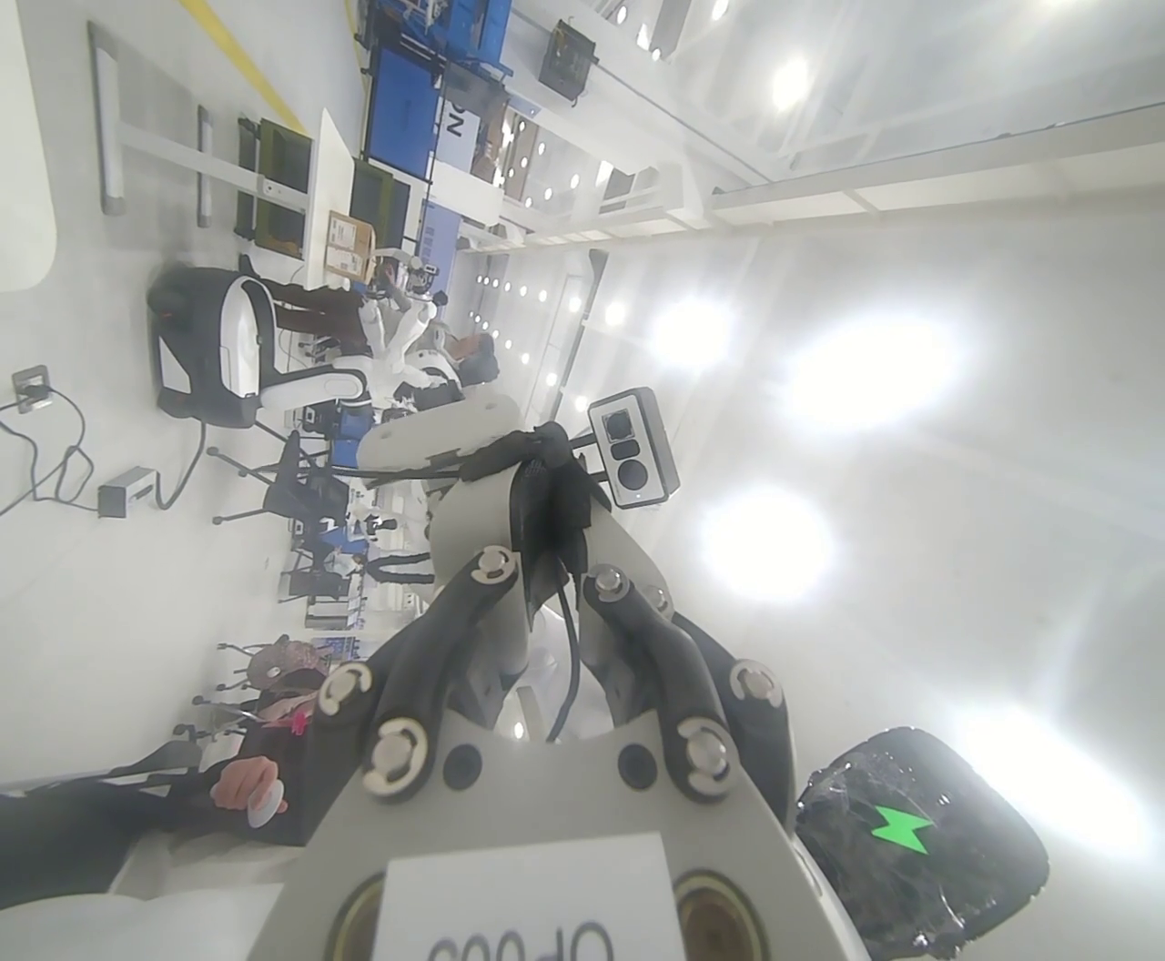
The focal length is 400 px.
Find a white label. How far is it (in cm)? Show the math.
Location: (601, 899)
Opposite edges: (383, 897), (673, 897)
Size in pixels = 673 - 383 = 290 px
True size ≈ 3.6 cm
Depth = focal length * true size / size in pixels = 400 * 3.6 / 290 = 5.0 cm
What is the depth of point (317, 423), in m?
3.585
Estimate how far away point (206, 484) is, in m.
2.429
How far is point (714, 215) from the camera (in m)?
4.808
